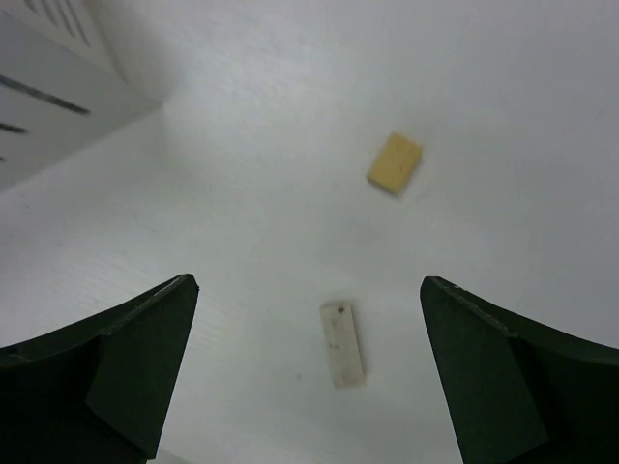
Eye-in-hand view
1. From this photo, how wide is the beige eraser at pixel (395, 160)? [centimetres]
2.5 centimetres
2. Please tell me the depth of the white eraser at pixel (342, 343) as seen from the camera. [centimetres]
24.3 centimetres
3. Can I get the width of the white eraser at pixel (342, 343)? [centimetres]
2.1 centimetres
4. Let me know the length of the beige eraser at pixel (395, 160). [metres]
0.035 metres
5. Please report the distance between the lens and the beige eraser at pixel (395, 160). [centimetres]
23.5 centimetres
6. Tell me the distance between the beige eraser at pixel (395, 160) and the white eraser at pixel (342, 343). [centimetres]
11.9 centimetres
